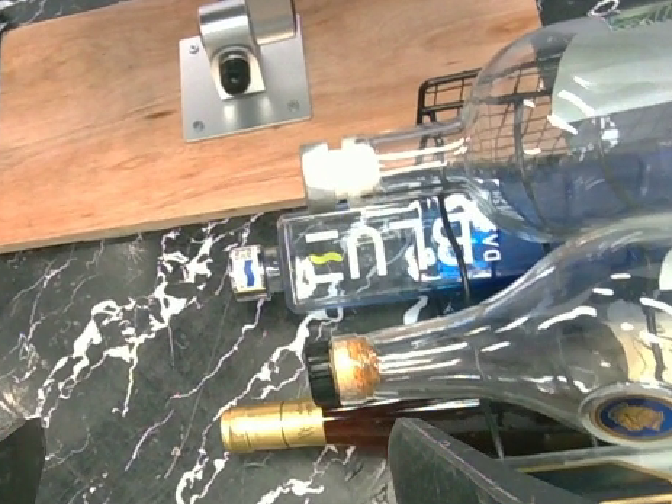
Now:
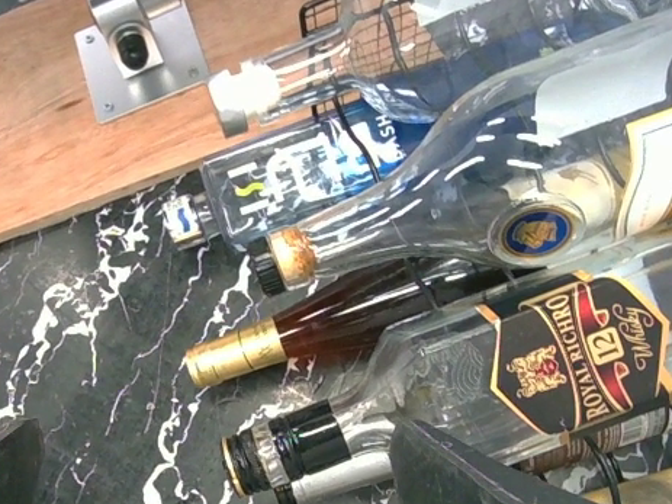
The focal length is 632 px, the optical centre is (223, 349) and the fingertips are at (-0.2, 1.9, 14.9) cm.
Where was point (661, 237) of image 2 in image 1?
out of view
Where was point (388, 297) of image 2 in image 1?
[453, 406]
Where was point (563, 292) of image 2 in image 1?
out of view
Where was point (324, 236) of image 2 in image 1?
[394, 346]
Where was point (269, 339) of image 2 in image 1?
[312, 420]
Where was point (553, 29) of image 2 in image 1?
out of view
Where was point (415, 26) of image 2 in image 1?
[546, 131]
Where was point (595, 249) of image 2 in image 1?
out of view
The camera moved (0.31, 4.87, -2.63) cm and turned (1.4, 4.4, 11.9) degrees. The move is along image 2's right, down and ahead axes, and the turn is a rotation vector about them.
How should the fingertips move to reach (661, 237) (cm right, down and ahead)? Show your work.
In image 1: out of view, so can't triangulate
Estimated depth ≈ 25.0 cm
Right of the camera ≈ 17.6 cm
Down from the camera ≈ -4.5 cm
Offset = (right, down, depth) − fingertips = (17.6, -4.5, 25.0) − (-0.2, 1.9, 14.9) = (17.8, -6.4, 10.1) cm
Would the fingertips close on that exact spot? no
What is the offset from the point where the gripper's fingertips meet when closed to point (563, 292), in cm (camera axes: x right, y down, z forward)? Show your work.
In image 1: out of view, so can't triangulate
Estimated depth ≈ 24.2 cm
Right of the camera ≈ 13.2 cm
Down from the camera ≈ -2.2 cm
Offset = (right, down, depth) − fingertips = (13.2, -2.2, 24.2) − (-0.2, 1.9, 14.9) = (13.4, -4.1, 9.3) cm
Would the fingertips close on that exact spot? no
